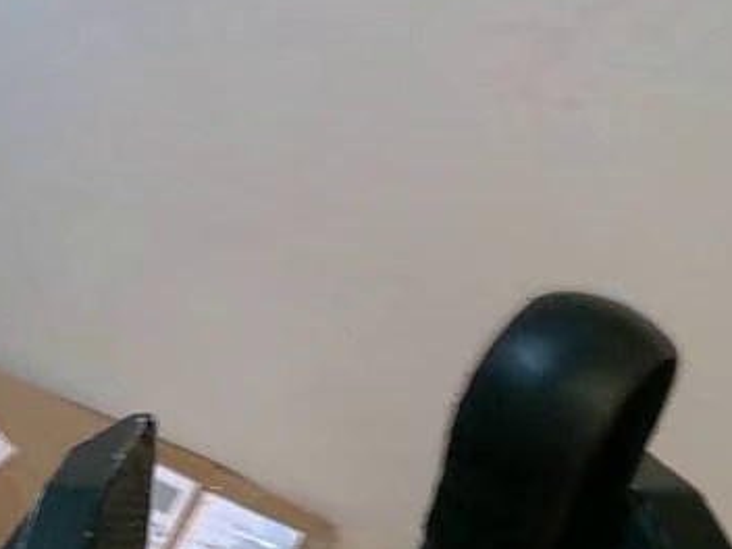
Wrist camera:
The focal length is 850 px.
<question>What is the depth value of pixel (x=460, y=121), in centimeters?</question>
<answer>53.2 centimeters</answer>
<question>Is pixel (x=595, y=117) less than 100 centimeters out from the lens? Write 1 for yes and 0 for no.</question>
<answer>1</answer>
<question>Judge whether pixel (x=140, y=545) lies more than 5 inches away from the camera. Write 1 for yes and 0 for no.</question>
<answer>0</answer>
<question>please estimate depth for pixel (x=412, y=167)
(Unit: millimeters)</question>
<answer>552 millimeters</answer>
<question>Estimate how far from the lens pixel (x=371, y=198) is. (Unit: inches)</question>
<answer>22.4 inches</answer>
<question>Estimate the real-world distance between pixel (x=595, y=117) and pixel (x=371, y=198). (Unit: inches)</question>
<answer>5.8 inches</answer>
